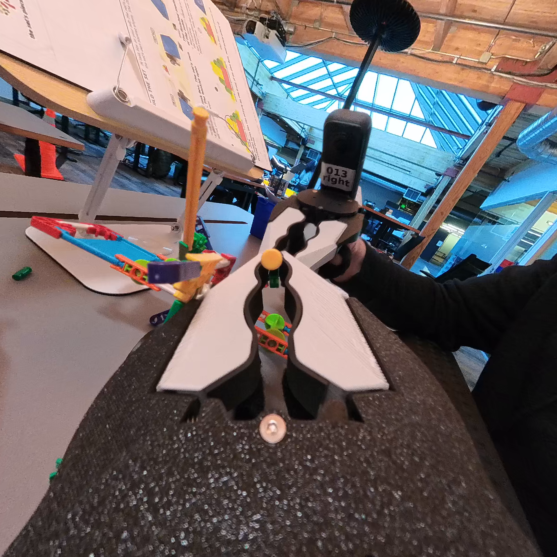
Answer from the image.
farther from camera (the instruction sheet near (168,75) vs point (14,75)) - The instruction sheet near (168,75).
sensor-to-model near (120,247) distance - 20 centimeters.
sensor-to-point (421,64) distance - 328 centimeters.
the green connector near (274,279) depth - 13 centimeters.
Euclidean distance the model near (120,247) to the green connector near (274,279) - 15 centimeters.
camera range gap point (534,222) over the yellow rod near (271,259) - 371 centimeters.
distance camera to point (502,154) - 483 centimeters.
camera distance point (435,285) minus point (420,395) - 34 centimeters.
